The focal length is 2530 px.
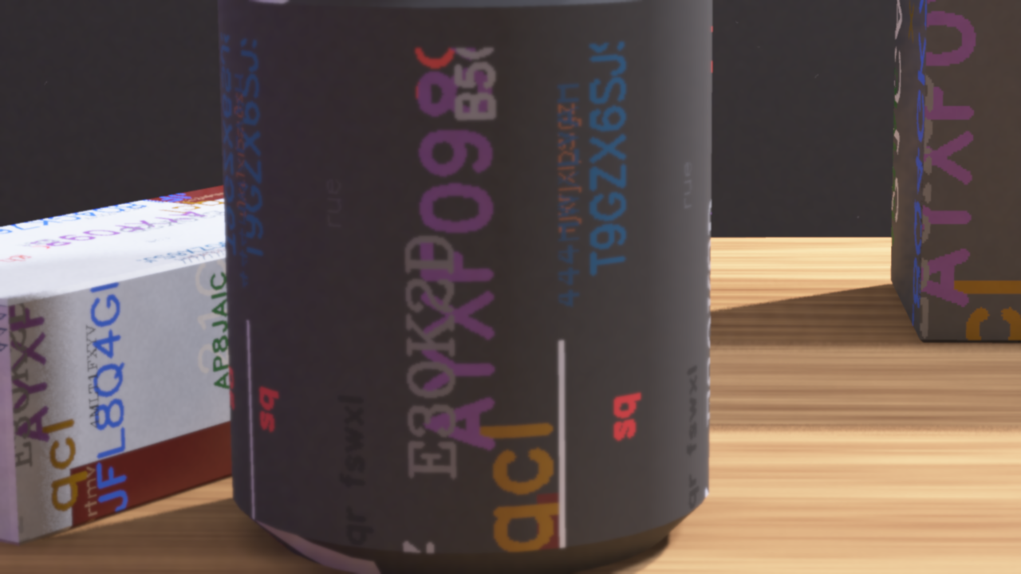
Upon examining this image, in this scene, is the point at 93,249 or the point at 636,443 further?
the point at 93,249

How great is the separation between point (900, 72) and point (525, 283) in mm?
229

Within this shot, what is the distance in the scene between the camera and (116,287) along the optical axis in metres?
0.384

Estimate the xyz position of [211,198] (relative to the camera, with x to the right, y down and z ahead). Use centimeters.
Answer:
(-5.4, -1.6, 45.9)

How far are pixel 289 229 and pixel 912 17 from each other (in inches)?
8.45

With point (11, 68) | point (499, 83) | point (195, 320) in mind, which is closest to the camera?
point (499, 83)

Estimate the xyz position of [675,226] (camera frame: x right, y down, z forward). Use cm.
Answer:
(2.3, -0.8, 35.5)

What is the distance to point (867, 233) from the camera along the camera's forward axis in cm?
93.3

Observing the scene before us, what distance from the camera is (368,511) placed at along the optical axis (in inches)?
13.75

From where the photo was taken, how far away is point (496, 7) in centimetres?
33.4

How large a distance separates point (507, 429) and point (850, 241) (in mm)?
295

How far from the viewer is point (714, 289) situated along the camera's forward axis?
56.6 centimetres

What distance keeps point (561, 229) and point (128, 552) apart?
8.3cm

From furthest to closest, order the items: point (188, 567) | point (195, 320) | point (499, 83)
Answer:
point (195, 320) > point (188, 567) > point (499, 83)

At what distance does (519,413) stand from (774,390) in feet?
0.436

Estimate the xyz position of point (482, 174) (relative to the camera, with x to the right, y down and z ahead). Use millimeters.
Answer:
(-4, -15, 338)

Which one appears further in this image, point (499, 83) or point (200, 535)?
point (200, 535)

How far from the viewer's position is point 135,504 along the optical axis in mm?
392

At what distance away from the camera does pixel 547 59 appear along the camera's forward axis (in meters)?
0.337

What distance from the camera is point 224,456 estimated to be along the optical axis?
1.341 ft

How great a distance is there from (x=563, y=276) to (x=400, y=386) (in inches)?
1.05

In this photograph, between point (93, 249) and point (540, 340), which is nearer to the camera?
point (540, 340)

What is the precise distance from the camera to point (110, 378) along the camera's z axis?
385 millimetres
